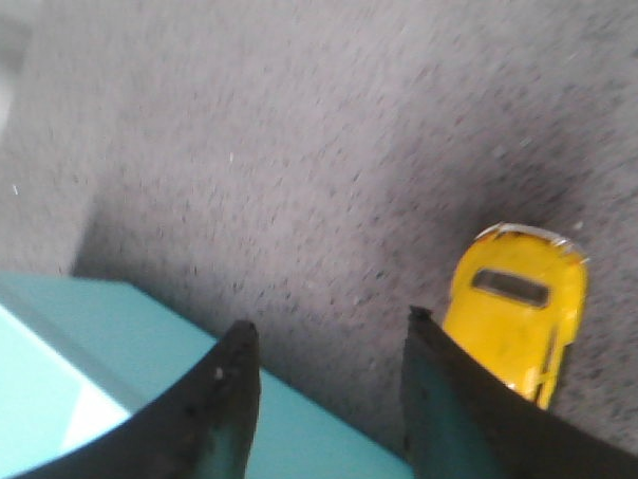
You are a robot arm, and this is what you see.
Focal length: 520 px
Report fingertip-to-yellow beetle range. [cm] Leave out the unit.
9.2

